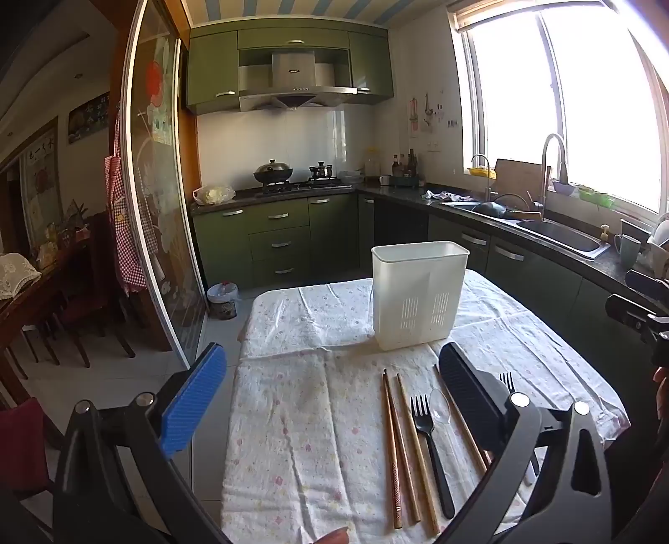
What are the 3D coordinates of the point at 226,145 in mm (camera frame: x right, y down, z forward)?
(-974, -1178, 2016)

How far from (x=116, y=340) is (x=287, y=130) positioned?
238.2 centimetres

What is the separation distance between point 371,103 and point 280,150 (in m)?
1.07

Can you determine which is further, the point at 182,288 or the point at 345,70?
the point at 345,70

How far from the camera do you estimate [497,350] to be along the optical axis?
1.209 feet

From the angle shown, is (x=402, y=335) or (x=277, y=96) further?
(x=277, y=96)

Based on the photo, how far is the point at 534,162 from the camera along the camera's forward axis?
42.28 inches

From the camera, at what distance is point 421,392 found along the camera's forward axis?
318 millimetres

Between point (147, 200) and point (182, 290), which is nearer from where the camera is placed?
point (147, 200)

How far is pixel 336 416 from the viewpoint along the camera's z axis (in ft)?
0.97

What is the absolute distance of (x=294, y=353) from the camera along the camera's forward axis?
1.345ft

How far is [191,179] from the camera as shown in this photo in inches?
69.14

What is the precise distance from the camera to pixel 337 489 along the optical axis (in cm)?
20.0

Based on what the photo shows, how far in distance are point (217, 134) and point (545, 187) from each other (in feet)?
8.16

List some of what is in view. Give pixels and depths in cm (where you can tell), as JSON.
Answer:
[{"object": "clear spoon", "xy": [439, 405]}, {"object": "floral cloth", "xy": [309, 419], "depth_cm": 29.2}]

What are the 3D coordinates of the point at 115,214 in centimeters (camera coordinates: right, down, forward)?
(-112.0, -30.8, 94.9)

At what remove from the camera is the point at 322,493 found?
19.5 cm

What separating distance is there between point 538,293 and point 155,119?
1.92 meters
